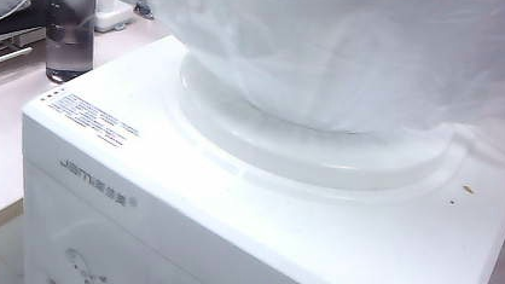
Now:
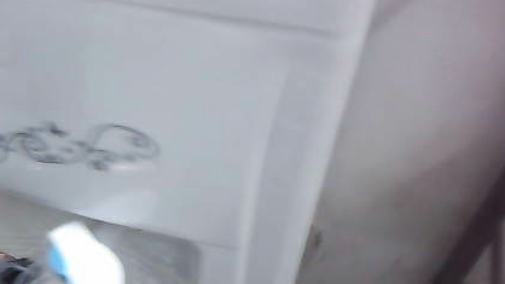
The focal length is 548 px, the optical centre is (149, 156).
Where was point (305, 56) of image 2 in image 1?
out of view
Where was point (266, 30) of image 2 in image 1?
out of view
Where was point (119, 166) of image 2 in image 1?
out of view
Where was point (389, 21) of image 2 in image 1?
out of view
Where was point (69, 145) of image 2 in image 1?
out of view
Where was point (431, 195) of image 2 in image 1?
out of view
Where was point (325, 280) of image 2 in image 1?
out of view
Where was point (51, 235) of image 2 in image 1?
out of view
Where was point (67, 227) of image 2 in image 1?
out of view
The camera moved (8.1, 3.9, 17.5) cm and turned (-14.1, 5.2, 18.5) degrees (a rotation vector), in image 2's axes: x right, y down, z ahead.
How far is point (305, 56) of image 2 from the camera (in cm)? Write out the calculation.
Match in image 1: out of view, so can't triangulate
Estimated depth: about 13.3 cm
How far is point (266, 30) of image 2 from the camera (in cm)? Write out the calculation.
Match in image 1: out of view, so can't triangulate
Estimated depth: about 13.1 cm
